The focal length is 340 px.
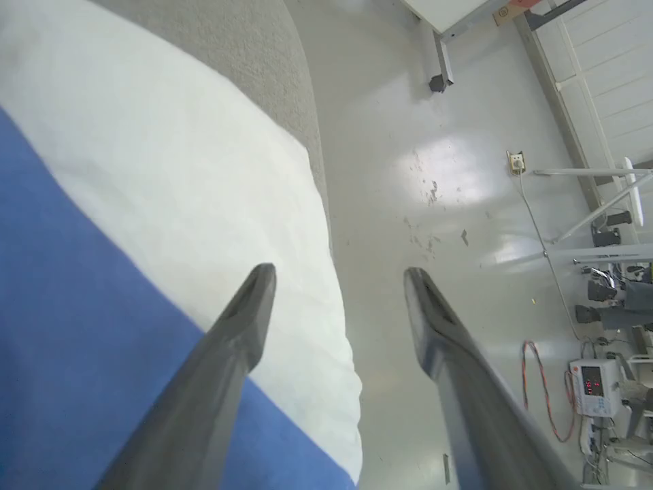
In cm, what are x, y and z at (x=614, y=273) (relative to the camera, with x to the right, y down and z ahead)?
(183.7, 18.5, 209.5)

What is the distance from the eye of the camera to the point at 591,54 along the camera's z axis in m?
2.192

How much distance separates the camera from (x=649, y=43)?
197.2cm

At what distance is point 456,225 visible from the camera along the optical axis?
3.890 feet

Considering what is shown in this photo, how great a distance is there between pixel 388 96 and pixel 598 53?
6.967ft

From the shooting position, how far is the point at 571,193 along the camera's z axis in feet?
7.832

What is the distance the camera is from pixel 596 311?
82.63 inches

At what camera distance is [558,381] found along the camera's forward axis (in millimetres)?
1557

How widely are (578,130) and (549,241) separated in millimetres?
1269

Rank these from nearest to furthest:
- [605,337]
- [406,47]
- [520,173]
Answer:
[406,47], [520,173], [605,337]

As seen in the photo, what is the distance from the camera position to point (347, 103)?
91.7cm

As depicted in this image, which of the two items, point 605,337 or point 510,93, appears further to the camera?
point 605,337

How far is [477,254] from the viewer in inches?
49.08

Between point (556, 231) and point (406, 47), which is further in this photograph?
point (556, 231)

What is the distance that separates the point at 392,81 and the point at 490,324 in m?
0.918

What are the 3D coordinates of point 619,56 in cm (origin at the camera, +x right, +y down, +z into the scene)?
(191.9, -123.8, 210.7)

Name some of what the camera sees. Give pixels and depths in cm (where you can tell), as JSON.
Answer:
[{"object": "garment", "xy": [45, 263]}, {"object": "red cable", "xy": [546, 394]}, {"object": "shiny floor", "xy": [436, 171], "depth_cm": 116.7}]

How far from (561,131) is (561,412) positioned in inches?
81.37
